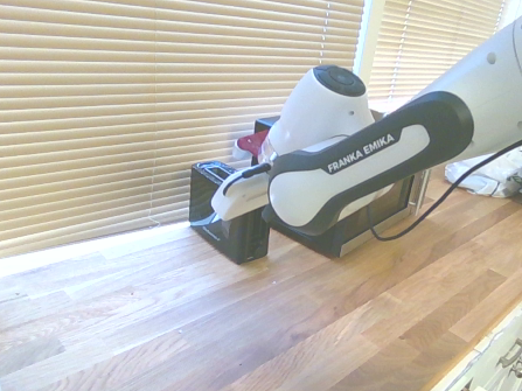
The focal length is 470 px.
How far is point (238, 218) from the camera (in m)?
0.740
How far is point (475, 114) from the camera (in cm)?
41.2
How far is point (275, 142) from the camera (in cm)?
63.2
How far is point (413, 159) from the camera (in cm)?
43.6
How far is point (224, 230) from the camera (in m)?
0.777
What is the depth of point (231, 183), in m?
0.629
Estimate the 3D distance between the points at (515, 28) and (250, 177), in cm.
37.9
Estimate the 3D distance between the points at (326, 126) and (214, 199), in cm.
20.4
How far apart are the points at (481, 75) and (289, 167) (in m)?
0.220
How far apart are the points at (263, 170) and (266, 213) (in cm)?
19.0
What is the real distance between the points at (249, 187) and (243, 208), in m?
0.056
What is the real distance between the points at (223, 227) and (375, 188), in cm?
37.7
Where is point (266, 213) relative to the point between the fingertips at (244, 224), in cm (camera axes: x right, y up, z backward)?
3.7, 2.0, -1.3
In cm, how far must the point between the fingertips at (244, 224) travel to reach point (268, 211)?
4.7
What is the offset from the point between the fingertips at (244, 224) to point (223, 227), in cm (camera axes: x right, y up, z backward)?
-2.7, -0.3, 4.7
